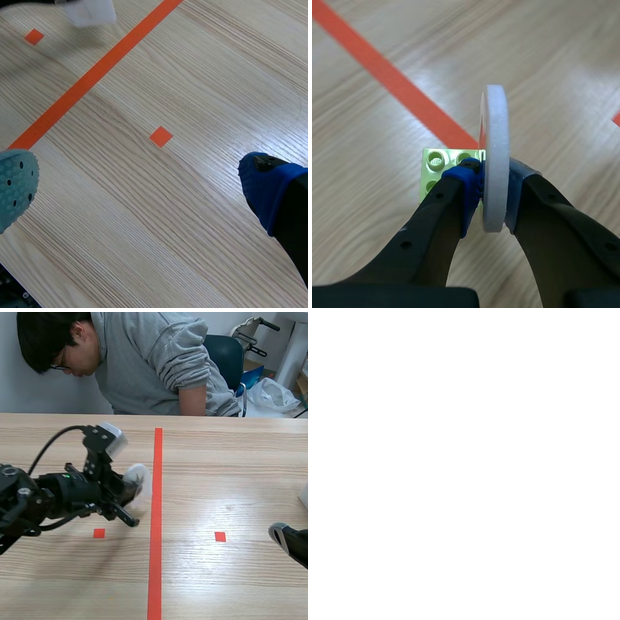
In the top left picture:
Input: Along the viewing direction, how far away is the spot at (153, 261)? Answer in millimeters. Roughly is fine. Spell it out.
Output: two hundred sixty-six millimetres
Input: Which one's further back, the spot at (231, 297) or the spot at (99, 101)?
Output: the spot at (99, 101)
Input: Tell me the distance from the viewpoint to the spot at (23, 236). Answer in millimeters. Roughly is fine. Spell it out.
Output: two hundred seventy-five millimetres
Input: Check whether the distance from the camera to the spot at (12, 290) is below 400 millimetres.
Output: yes
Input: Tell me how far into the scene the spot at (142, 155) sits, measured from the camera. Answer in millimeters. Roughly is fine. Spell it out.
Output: two hundred ninety-seven millimetres
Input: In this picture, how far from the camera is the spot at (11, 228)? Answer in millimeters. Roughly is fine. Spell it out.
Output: two hundred seventy-seven millimetres
